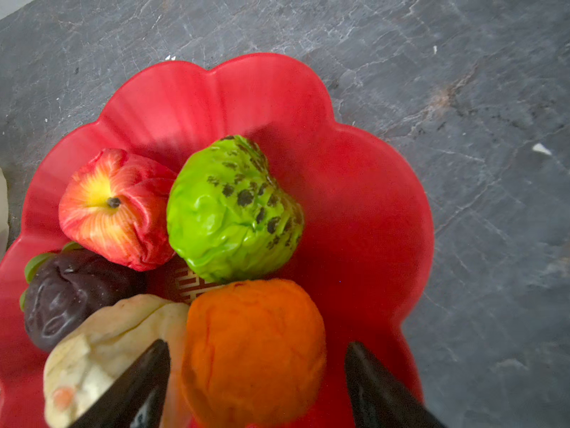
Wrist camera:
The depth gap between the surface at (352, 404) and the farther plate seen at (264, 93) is 5.9 cm.
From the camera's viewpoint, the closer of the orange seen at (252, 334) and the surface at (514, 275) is the orange seen at (252, 334).
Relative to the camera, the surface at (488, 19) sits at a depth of 17.6 cm.
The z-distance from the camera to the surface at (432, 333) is 13.7 cm.
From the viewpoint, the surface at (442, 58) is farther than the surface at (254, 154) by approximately 5.7 cm.
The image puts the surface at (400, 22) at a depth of 18.8 cm.
